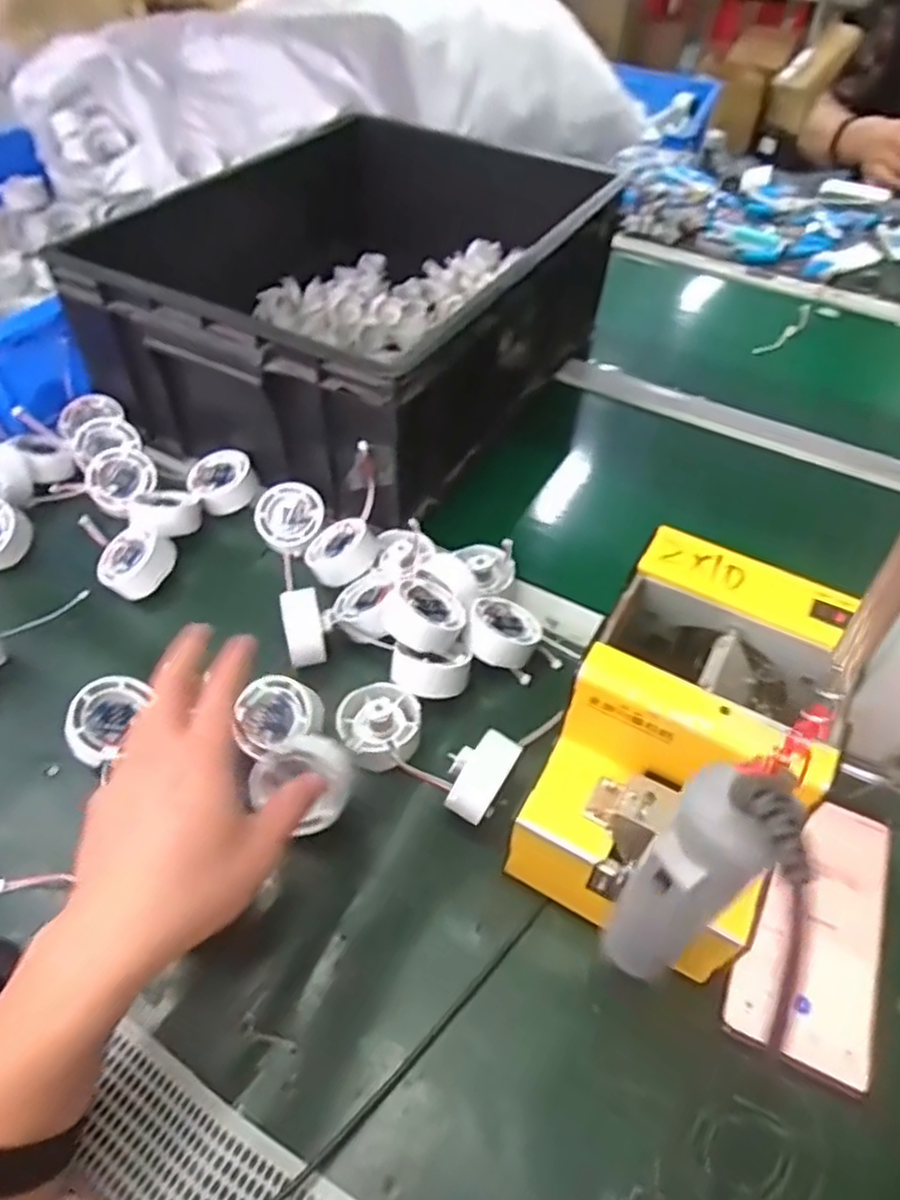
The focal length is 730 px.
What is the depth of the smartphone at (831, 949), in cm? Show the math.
Opposite edges: (828, 802), (803, 1069)
True size parallel to the image plane ≈ 15.5 cm
Size in the image = √((828 - 803)² + (1069 - 802)²) = 268 px
Distance = focal length · true size / size in the image = 730 · 15.5 / 268 = 42.2 cm
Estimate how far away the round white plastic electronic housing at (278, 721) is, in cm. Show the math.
Opposite edges: (236, 739), (321, 700)
True size parallel to the image plane ≈ 6.2 cm
Size in the image = √((321 - 236)² + (739 - 700)²) = 94 px
Distance = focal length · true size / size in the image = 730 · 6.2 / 94 = 48.1 cm
